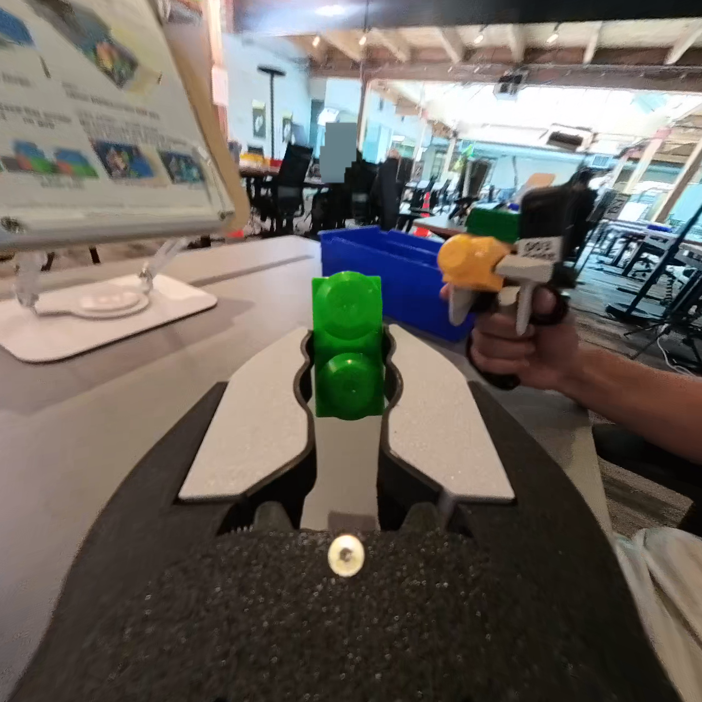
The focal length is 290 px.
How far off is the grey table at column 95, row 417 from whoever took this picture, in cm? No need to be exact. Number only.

24

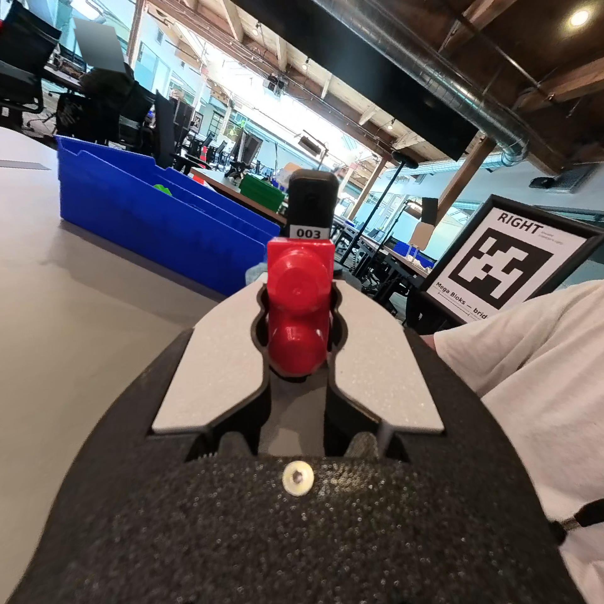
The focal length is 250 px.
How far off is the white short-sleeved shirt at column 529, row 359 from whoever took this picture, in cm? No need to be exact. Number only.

35

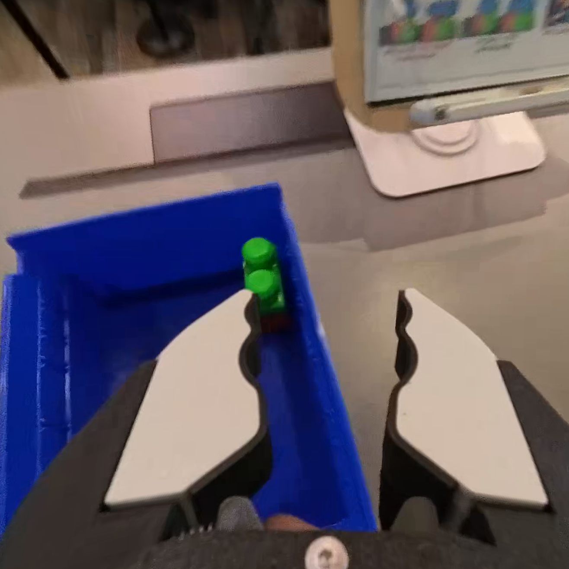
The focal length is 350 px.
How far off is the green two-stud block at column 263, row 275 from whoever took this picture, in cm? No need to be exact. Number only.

29

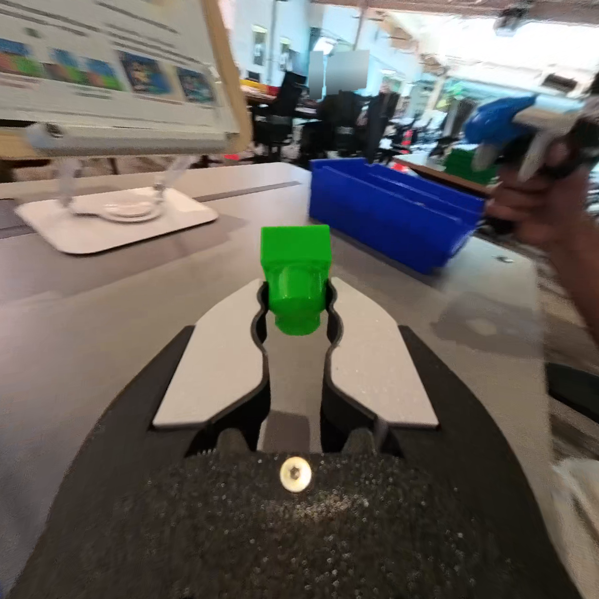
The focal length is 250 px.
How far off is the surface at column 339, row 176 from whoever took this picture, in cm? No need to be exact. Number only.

44

